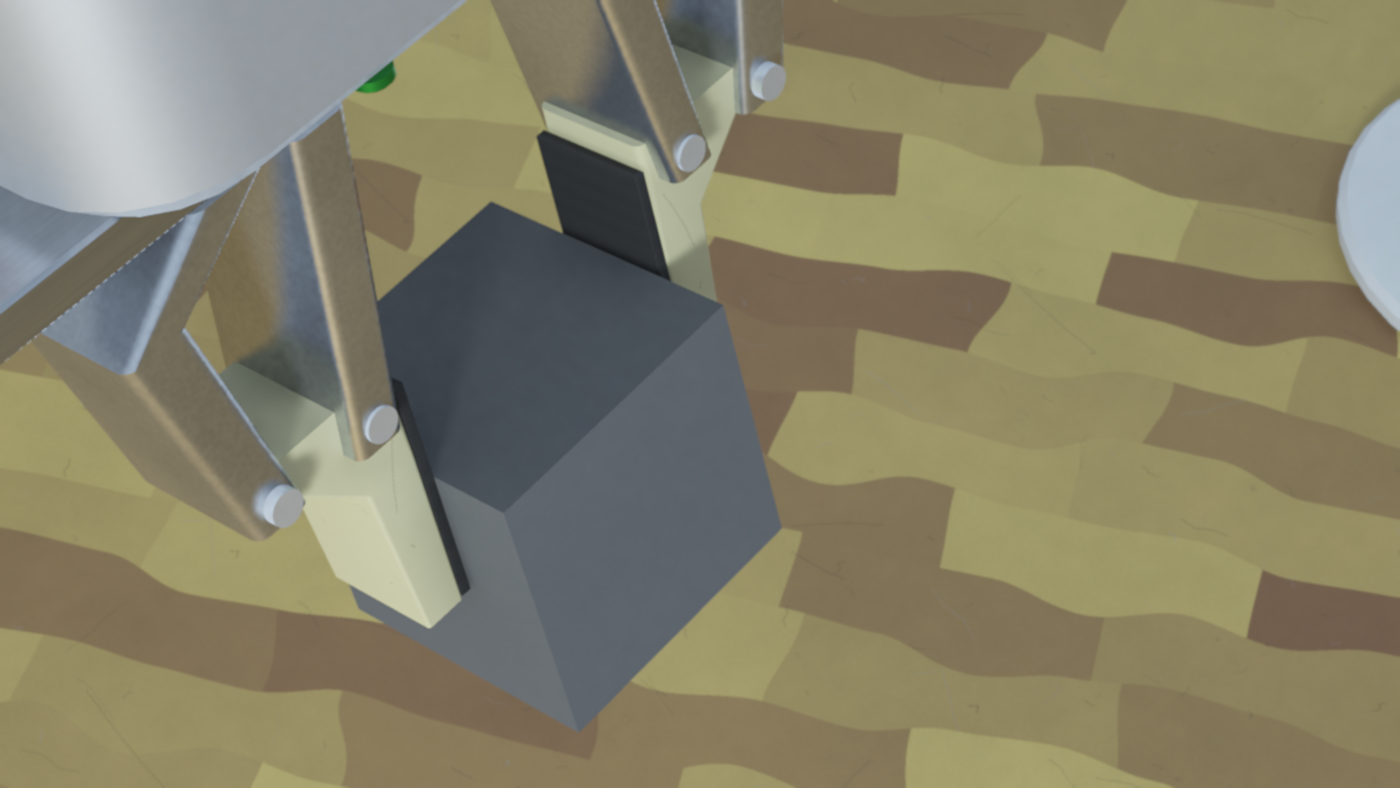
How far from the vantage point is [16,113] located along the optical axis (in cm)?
32.5

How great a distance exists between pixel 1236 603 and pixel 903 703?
0.087 metres

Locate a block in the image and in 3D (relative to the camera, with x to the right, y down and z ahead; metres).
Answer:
(572,457), at (-0.015, 0.007, 0.391)

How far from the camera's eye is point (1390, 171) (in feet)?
2.948

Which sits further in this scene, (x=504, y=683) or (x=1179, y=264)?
(x=1179, y=264)

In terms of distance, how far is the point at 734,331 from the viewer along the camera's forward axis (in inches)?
34.42

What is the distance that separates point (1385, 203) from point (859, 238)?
0.455ft

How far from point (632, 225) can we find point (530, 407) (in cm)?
2.7

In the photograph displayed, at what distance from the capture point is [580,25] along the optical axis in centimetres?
38.7

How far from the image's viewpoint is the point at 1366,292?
87.8cm

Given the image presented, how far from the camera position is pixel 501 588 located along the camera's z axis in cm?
39.9

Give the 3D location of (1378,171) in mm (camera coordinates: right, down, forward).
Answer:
(180, -59, 899)

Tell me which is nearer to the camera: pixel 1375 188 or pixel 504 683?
pixel 504 683

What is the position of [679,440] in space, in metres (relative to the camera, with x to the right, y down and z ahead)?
(-0.002, 0.006, 0.406)

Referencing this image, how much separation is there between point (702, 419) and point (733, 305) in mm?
473

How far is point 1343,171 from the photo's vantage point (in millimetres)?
901

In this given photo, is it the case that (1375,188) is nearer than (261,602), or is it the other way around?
(261,602)

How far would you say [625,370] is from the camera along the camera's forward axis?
0.398 m
